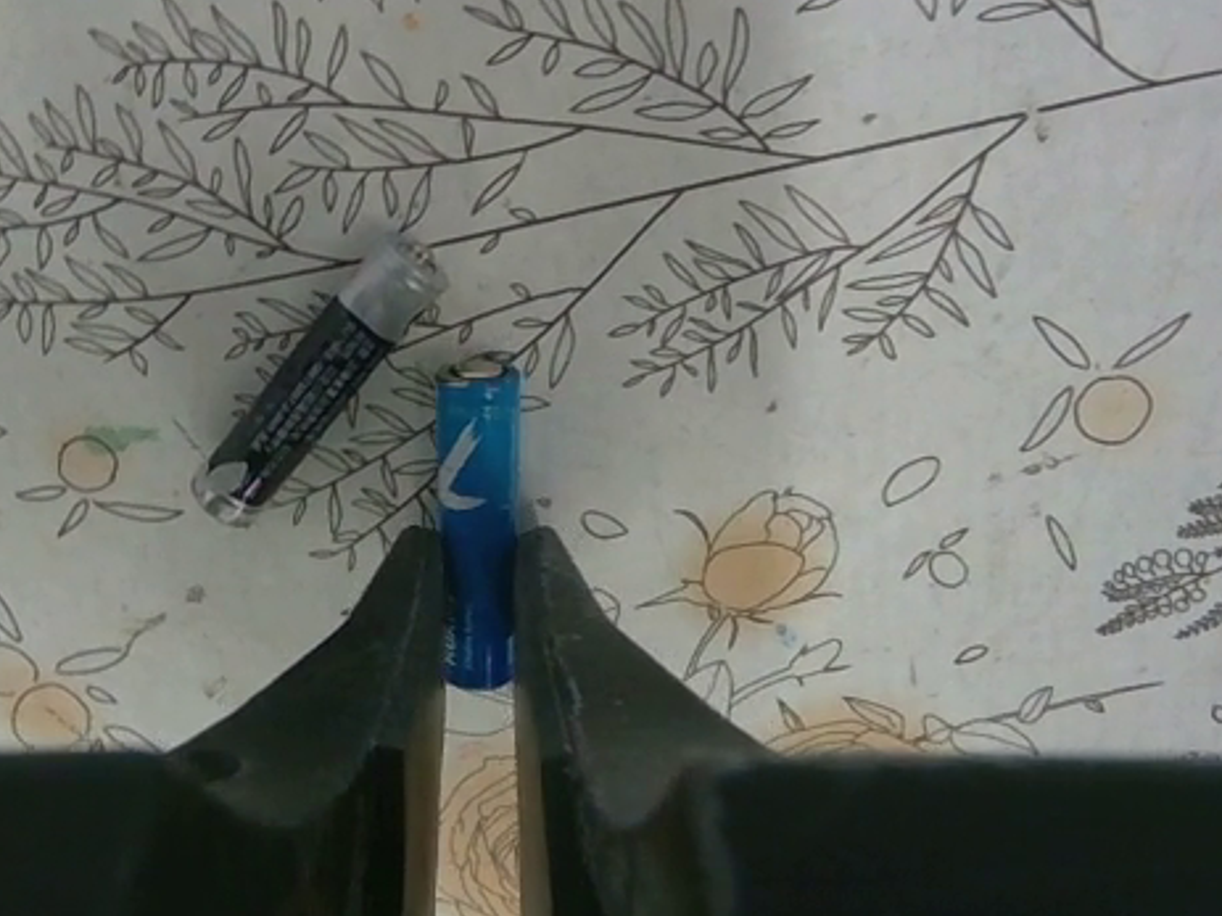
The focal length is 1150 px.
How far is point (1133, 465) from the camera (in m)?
0.143
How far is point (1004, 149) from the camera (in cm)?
13.1
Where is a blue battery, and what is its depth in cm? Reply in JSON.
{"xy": [481, 389], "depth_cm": 13.8}
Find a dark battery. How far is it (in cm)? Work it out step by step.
Pixel: (397, 286)
Opposite edges: (207, 512), (424, 249)
Apparent size = sqrt((424 - 207)^2 + (512 - 249)^2) = 341 px
Physical size: about 4.3 cm
Depth = focal length * physical size / apparent size = 1150 * 4.3 / 341 = 14.5 cm
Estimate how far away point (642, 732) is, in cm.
8.1
